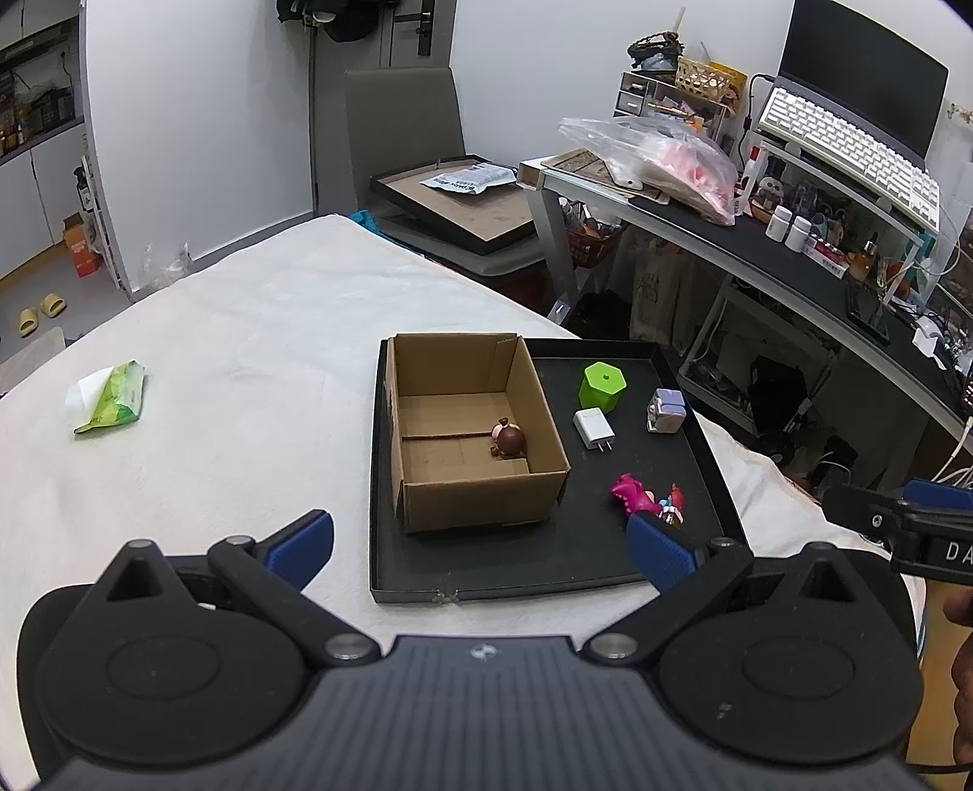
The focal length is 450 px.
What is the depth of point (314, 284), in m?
0.692
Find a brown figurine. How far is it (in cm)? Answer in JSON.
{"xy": [508, 437], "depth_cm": 47.1}
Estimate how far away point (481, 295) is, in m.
0.698
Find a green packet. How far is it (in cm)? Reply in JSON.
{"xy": [106, 397], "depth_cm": 43.3}
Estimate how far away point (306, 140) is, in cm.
146.8
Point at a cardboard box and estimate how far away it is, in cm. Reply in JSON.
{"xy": [450, 388], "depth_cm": 52.9}
